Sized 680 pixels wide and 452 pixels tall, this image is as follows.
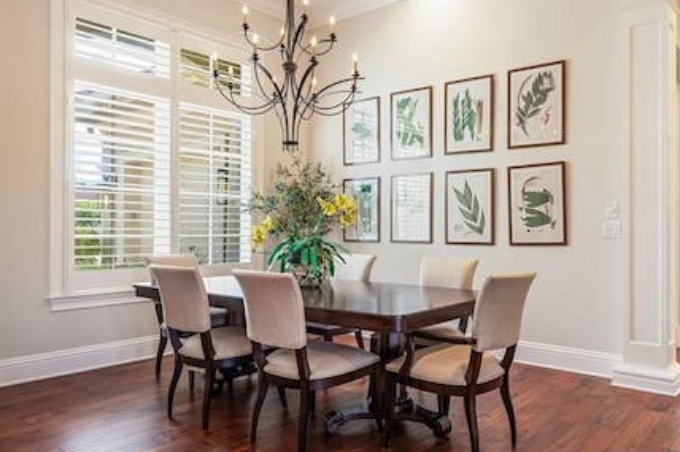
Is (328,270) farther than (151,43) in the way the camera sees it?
No

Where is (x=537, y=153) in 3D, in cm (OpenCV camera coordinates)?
(165, -61, 416)

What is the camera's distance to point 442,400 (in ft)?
9.84

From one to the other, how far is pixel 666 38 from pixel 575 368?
2527mm

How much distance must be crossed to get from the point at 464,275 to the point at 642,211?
1391 millimetres

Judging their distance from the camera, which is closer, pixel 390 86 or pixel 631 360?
pixel 631 360

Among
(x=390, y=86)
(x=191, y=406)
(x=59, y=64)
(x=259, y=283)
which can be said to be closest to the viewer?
(x=259, y=283)

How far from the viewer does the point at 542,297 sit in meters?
4.12

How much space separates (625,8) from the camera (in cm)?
356

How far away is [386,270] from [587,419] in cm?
266

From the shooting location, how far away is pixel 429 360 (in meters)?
2.61

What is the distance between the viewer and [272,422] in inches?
122

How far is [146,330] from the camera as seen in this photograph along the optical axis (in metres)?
4.80

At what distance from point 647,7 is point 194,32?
3870 millimetres

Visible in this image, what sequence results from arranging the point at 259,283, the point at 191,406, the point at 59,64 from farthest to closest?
the point at 59,64, the point at 191,406, the point at 259,283

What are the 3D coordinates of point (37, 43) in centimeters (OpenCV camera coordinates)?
(-220, -135, 416)

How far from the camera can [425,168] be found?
4.94 metres

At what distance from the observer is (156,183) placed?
4.80 metres

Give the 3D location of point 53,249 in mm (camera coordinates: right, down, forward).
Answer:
(-2128, 181, 4225)

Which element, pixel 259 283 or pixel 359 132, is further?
pixel 359 132

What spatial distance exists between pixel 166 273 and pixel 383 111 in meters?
2.98

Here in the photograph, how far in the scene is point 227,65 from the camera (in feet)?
17.5

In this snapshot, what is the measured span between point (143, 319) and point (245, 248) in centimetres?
122
